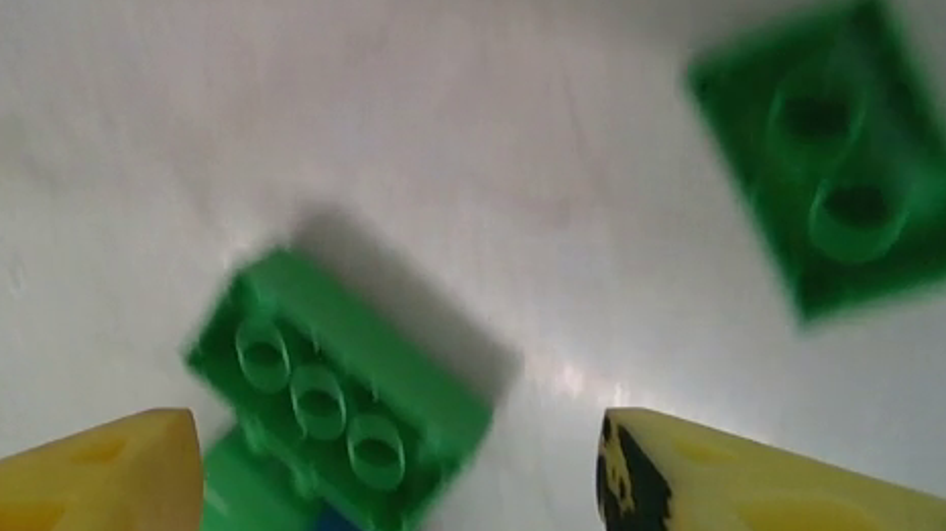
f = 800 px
- To centre the smaller green brick at pixel x=843, y=153 in the photo, should the smaller green brick at pixel x=843, y=153 be slid right or left, as seen from the camera?
- Left.
- If you cropped inward from the right edge of this photo, which would be cut off first, the larger green brick at pixel x=344, y=397 or the smaller green brick at pixel x=843, y=153?
- The smaller green brick.
